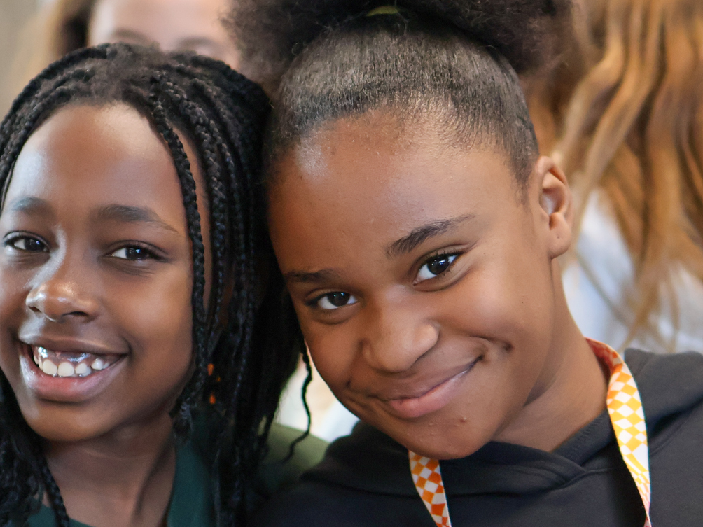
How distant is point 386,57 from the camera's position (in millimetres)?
1236

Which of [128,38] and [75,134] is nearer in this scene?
[75,134]

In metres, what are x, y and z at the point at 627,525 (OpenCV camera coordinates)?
(0.28, 0.26, 1.24)

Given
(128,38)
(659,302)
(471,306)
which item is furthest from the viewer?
(128,38)

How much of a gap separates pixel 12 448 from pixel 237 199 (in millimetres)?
365

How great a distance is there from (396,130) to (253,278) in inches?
10.8

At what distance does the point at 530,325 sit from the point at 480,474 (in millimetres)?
172

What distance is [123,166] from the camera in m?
1.24

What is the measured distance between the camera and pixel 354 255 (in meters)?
1.17

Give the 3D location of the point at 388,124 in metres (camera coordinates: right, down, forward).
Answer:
(0.03, -0.13, 1.19)

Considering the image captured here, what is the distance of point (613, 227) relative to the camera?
66.5 inches

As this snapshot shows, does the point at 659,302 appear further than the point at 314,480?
Yes

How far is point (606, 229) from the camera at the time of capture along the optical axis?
169 centimetres

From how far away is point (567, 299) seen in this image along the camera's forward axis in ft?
5.27

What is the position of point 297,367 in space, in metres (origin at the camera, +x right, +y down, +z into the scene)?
(-0.07, 0.13, 1.54)

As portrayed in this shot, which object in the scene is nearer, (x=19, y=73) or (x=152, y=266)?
(x=152, y=266)

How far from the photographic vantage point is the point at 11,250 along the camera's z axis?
127 centimetres

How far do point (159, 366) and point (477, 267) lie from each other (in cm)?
35

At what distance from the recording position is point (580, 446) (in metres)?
1.29

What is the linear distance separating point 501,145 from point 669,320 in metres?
0.58

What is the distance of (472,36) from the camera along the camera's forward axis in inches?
51.5

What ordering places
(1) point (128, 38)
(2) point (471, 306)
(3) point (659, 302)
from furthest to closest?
(1) point (128, 38) > (3) point (659, 302) > (2) point (471, 306)

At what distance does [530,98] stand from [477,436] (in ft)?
1.94
